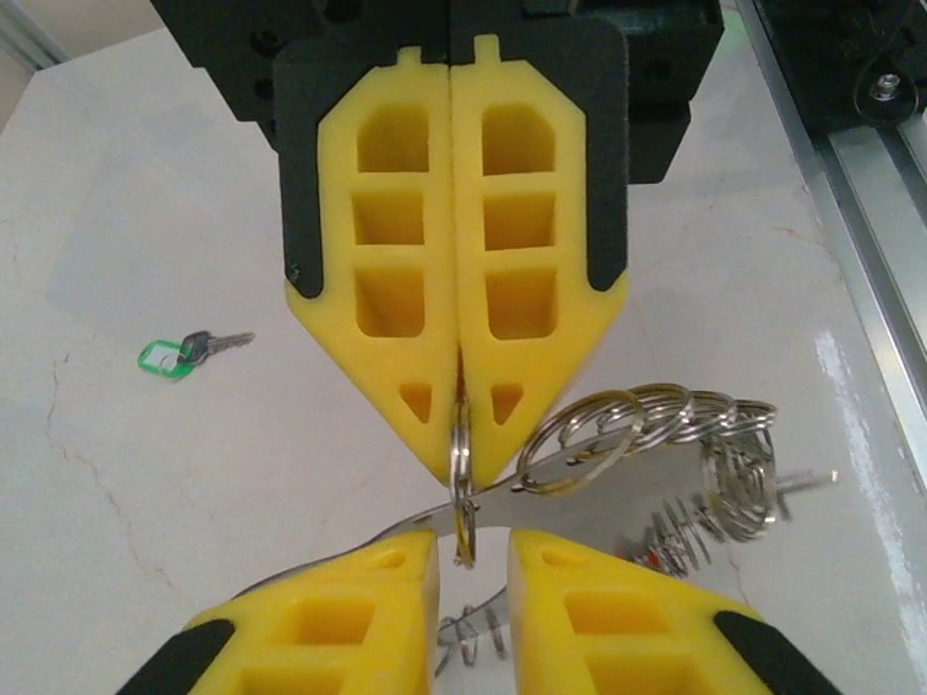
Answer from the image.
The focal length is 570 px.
[request] In the direction the fingers point, how far is the key at pixel column 200, row 343 ahead of the jaws?
A: 25.6 centimetres B: 54.1 centimetres
[reply] A: 25.6 centimetres
[request] How far do I shift left or right to line up with the key at pixel column 200, row 343?
A: left: 17.1 centimetres B: right: 17.1 centimetres
[reply] A: left: 17.1 centimetres
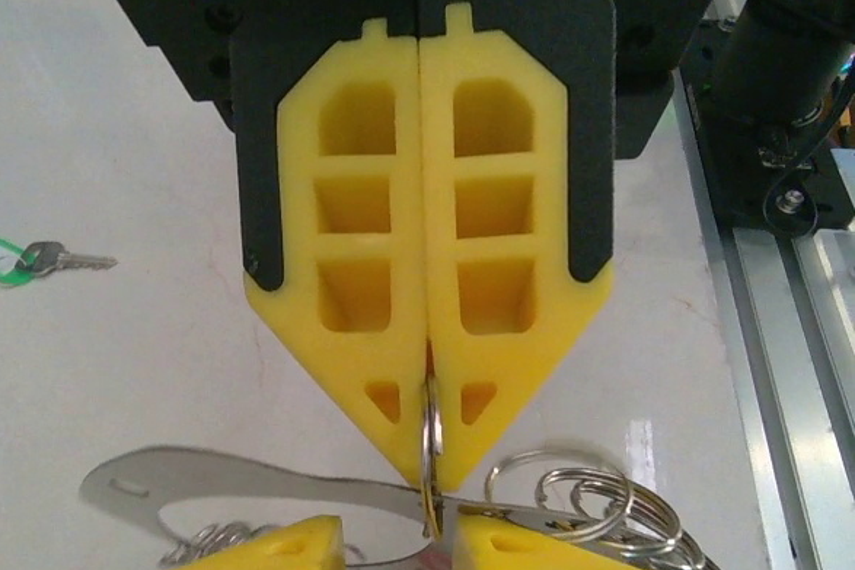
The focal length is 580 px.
[request] In the direction the fingers point, how far is the key at pixel column 44, row 258 ahead of the jaws?
A: 33.7 centimetres B: 23.0 centimetres C: 15.7 centimetres
[reply] B: 23.0 centimetres
[request] How far do I shift left or right to line up with the key at pixel column 44, row 258?
A: left: 19.4 centimetres B: right: 19.4 centimetres
[reply] A: left: 19.4 centimetres
